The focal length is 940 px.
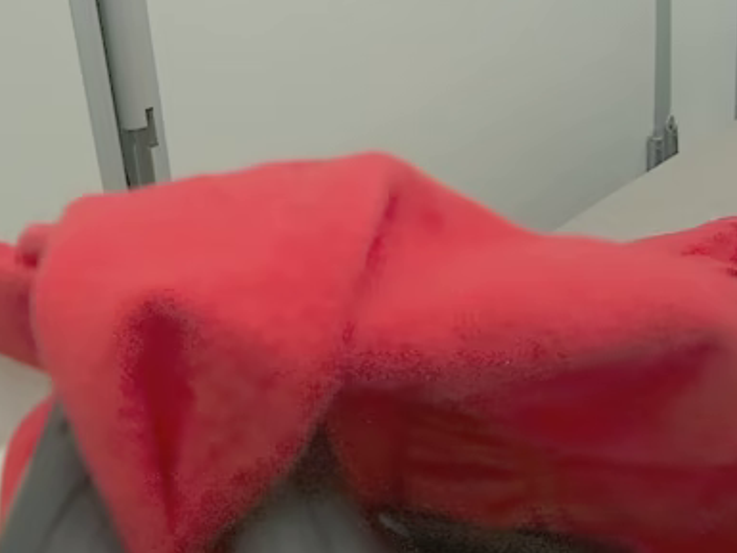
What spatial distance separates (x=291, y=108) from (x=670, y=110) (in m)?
0.929

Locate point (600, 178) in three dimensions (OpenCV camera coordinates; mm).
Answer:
(349, -152, 1509)

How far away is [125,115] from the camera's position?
76.4 cm

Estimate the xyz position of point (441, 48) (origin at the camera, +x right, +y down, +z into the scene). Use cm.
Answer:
(8.4, -26.7, 111.0)

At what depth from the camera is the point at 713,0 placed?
4.945ft

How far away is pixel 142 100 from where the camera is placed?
0.771 m

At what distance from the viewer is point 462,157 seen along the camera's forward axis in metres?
1.189

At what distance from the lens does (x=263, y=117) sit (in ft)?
2.919

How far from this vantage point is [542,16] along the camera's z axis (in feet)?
4.208

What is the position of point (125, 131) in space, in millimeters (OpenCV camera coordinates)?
(-203, -123, 769)

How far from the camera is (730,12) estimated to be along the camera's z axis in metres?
1.497

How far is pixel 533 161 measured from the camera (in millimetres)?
1342

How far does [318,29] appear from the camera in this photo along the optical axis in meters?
0.929
